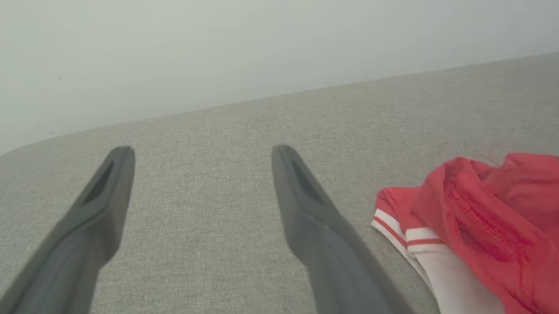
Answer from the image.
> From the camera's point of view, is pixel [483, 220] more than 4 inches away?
yes
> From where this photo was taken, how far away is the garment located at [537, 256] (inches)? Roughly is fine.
approximately 7 inches
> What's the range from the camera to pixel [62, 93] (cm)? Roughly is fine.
approximately 61 centimeters
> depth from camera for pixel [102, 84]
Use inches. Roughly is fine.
approximately 24 inches
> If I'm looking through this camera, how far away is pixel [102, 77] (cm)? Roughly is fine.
approximately 61 centimeters
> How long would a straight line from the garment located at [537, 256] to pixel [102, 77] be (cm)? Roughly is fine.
approximately 66 centimeters
